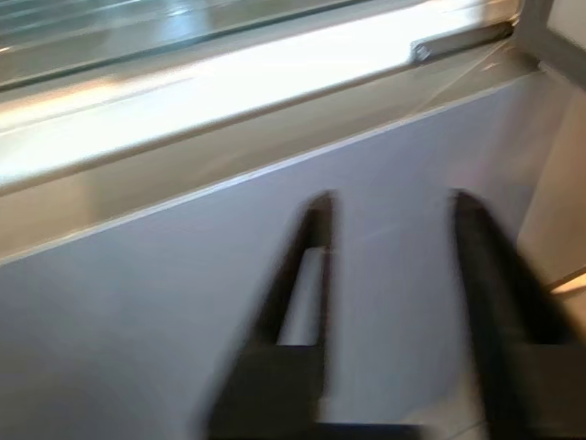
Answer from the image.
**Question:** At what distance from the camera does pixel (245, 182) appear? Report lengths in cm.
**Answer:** Roughly 33.0 centimetres.

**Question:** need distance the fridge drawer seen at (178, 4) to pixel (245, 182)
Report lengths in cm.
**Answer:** Somewhere around 14.1 centimetres.

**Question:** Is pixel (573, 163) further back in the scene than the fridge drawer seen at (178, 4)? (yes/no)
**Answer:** yes

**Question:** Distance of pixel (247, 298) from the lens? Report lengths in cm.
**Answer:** I'd estimate 42.1 centimetres.

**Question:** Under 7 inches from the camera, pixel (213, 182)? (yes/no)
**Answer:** no

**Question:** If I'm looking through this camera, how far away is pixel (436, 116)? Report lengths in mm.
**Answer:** It's 357 millimetres away.

